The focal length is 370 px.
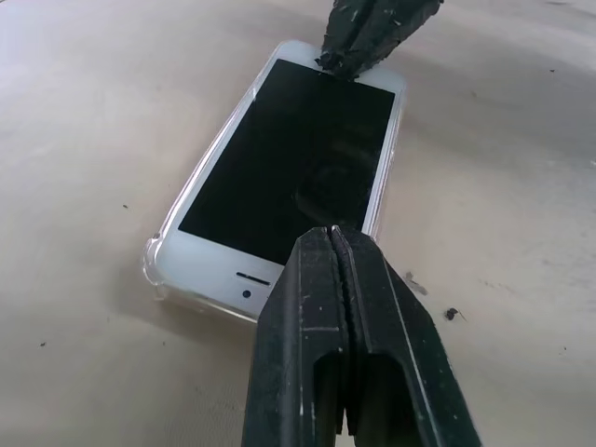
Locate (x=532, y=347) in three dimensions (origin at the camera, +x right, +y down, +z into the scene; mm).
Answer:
(66, 35, 102)

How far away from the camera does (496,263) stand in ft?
0.384

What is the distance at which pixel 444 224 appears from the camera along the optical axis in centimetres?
12.2

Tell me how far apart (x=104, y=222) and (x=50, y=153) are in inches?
1.37

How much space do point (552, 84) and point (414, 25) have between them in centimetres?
10.3

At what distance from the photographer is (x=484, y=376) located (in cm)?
9.5

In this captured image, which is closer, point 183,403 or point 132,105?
point 183,403

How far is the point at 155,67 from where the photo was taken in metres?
0.149

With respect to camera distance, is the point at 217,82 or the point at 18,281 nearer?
the point at 18,281

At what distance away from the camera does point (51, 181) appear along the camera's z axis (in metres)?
0.112

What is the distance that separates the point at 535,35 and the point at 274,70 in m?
0.172

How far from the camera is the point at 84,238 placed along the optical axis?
0.336ft

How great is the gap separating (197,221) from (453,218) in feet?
0.274

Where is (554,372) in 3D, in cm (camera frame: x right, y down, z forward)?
(7.0, 4.0, 9.8)

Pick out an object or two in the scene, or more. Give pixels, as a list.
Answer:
- black screen (284, 168)
- thin clear plastic phone case (154, 264)

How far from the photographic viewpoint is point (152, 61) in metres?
0.150

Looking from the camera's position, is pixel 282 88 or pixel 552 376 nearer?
pixel 552 376

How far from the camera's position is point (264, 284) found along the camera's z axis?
97mm
